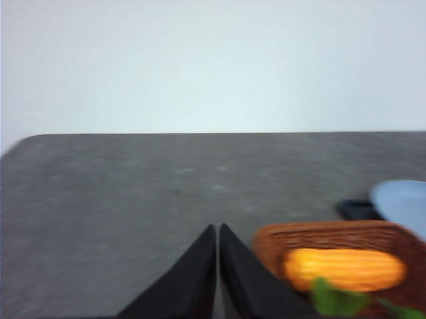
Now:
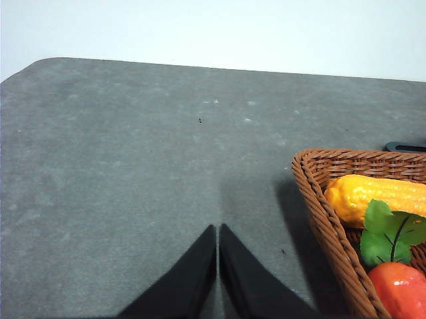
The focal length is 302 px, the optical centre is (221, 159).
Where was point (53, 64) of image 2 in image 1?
[35, 141]
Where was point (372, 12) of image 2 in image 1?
[319, 80]
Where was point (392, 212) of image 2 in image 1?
[331, 287]
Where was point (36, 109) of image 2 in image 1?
[23, 194]
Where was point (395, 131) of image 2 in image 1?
[347, 187]
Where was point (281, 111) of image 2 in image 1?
[248, 175]
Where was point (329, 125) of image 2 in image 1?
[290, 186]
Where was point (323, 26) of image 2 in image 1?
[279, 93]
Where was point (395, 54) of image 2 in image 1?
[344, 111]
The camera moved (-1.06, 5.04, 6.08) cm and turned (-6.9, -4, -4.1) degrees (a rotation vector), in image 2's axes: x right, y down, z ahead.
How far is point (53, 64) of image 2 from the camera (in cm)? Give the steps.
Match in image 1: (35, 141)
Lens distortion: small
Corrected for the turn = (35, 141) rotated by (6.9, 4, 4.1) degrees = (63, 93)
Disparity in y = 93 - 64 = 29 px
Pixels from centre = 93 - 159 = -66 px
Depth = (focal length * move down - pixels from centre * move ahead) / disparity = (302 * 5.04 - (-66) * 6.08) / 29 = (1522.08 - (-401.28)) / 29 = 1923.36 / 29 = 66.3 cm
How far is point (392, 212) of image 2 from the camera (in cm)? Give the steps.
Match in image 1: (331, 287)
Lens distortion: small
Corrected for the turn = (331, 287) rotated by (6.9, 4, 4.1) degrees = (342, 257)
Disparity in x = 342 - 392 = -50 px
Pixels from centre = 342 - 221 = 121 px
Depth = (focal length * move right - pixels from centre * move ahead) / disparity = (302 * (-1.06) - 121 * 6.08) / (-50) = (-320.12 - 735.68) / (-50) = -1055.8 / (-50) = 21.1 cm
